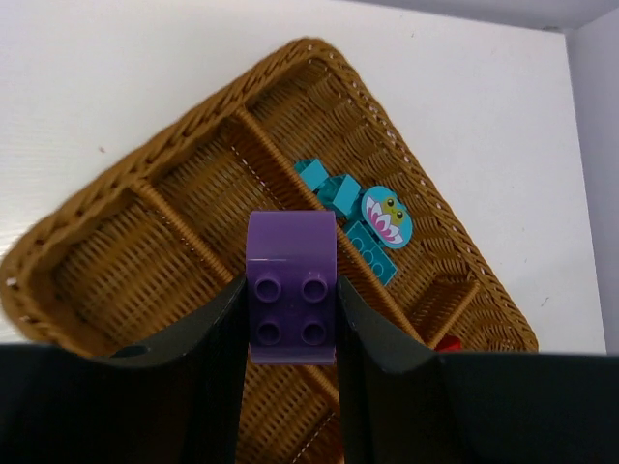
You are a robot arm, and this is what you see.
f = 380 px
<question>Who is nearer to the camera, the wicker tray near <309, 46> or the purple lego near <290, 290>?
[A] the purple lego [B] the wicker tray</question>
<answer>[A] the purple lego</answer>
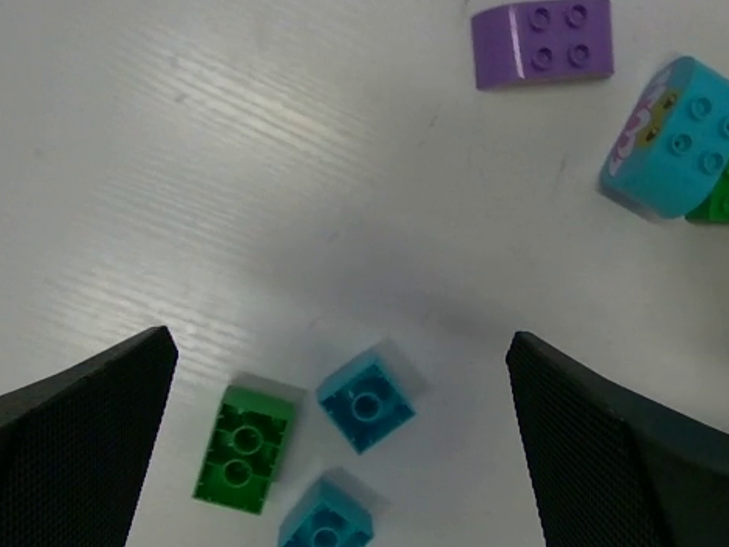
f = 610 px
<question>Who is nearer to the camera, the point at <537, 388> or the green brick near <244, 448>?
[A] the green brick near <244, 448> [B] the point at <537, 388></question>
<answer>[B] the point at <537, 388></answer>
